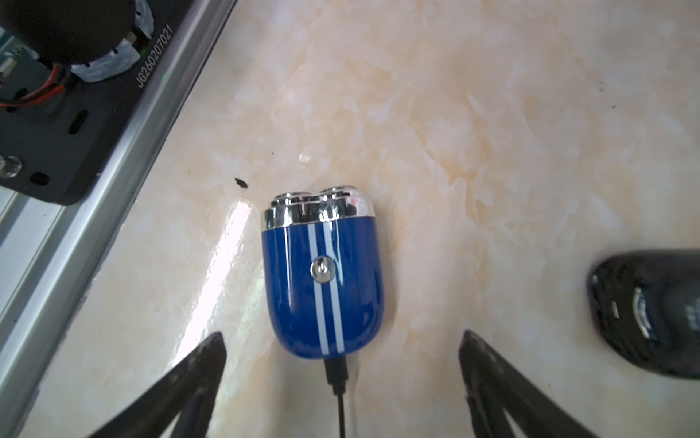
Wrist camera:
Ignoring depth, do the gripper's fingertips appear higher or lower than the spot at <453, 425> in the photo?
higher
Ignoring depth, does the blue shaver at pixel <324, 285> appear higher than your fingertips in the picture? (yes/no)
yes
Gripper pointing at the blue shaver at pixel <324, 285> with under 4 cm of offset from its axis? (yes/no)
yes
